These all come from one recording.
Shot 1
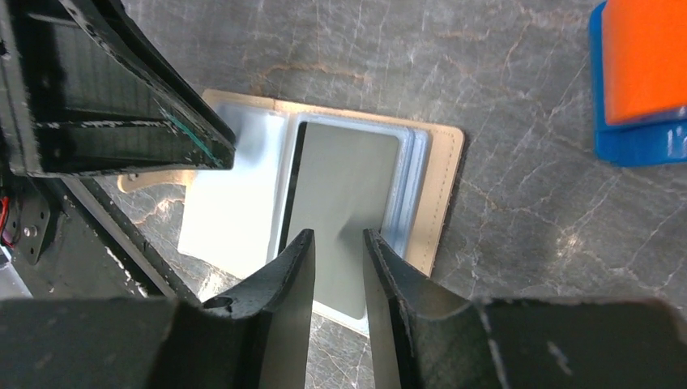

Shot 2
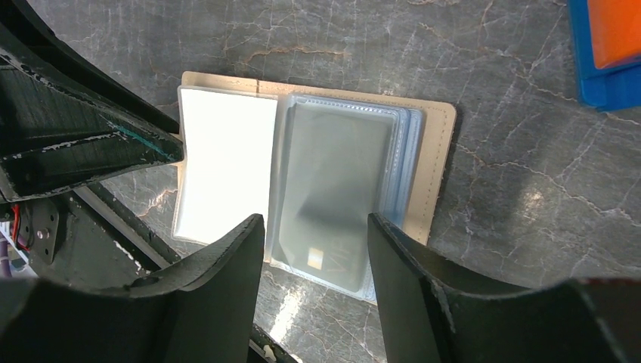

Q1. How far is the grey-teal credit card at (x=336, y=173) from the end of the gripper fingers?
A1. Roughly 2.5 cm.

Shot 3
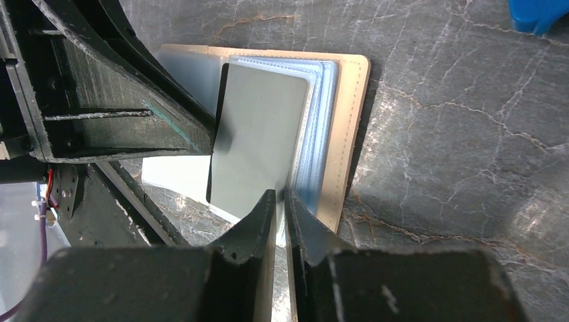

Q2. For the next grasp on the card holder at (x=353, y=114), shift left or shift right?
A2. Right.

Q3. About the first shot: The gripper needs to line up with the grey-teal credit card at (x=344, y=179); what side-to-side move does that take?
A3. Right 0.2 cm.

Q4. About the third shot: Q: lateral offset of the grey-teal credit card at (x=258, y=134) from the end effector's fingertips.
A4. Left 1.2 cm.

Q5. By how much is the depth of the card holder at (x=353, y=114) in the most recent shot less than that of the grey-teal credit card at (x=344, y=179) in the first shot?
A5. 3.0 cm.

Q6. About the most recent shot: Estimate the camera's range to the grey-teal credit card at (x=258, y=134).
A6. Roughly 15.8 cm.

